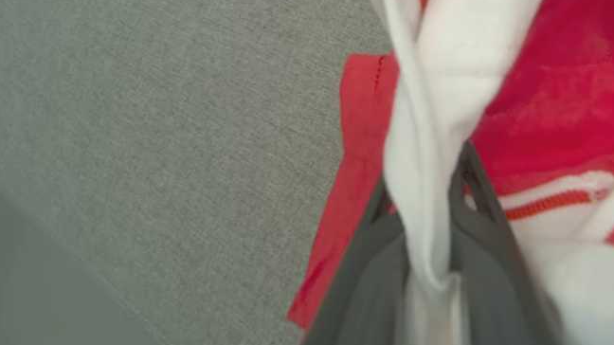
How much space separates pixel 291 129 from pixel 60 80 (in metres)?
0.161

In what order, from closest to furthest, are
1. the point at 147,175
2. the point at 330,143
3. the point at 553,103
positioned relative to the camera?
the point at 553,103
the point at 330,143
the point at 147,175

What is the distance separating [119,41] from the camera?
26.0 centimetres

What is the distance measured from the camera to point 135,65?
249 millimetres

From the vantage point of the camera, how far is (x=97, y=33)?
0.272 m

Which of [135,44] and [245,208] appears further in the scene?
[135,44]

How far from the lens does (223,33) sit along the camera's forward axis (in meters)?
0.220

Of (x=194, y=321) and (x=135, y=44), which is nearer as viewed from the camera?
(x=194, y=321)

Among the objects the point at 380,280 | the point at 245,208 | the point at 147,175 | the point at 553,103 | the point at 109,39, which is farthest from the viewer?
the point at 109,39

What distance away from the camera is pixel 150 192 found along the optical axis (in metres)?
0.233

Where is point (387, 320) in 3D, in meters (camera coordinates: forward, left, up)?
(0.066, -0.011, -0.020)

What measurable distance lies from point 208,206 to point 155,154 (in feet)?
0.137

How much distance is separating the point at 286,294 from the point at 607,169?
121 millimetres

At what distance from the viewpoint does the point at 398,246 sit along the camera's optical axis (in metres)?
0.073

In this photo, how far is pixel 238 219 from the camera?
20.1cm

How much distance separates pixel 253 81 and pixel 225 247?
0.069m

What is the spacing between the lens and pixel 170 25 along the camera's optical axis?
24.1 cm

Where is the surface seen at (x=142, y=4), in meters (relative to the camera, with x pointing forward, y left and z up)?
(0.255, 0.084, 0.087)

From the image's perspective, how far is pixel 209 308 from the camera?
21.0 cm

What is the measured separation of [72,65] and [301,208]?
0.173 meters

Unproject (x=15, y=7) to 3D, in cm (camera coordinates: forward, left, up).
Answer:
(32.6, 18.3, 10.6)

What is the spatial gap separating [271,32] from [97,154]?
0.372ft

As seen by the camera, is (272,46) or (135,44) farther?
(135,44)
